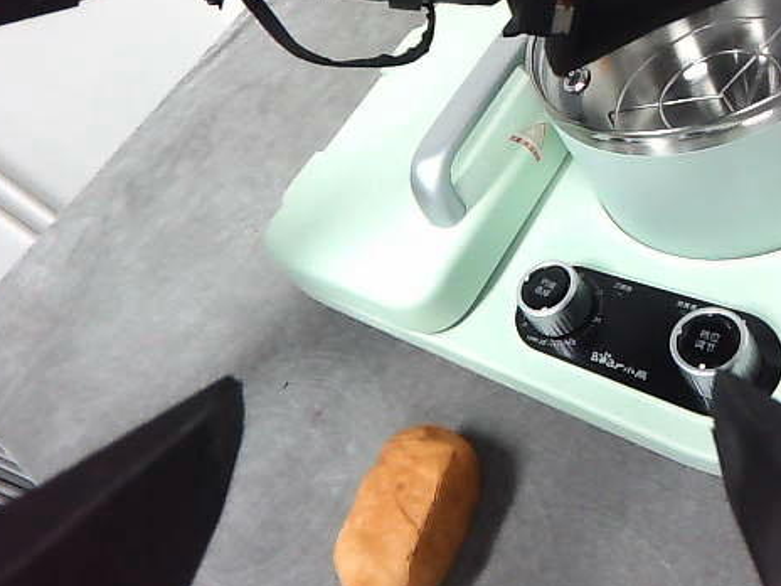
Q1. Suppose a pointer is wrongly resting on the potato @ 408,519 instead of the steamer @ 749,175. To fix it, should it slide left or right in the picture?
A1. Right.

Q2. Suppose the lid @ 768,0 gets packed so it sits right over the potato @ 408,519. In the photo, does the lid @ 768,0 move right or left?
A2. Left.

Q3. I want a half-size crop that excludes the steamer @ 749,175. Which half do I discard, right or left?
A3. Right.

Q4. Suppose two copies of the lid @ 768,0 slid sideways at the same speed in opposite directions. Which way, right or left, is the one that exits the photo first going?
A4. Right.

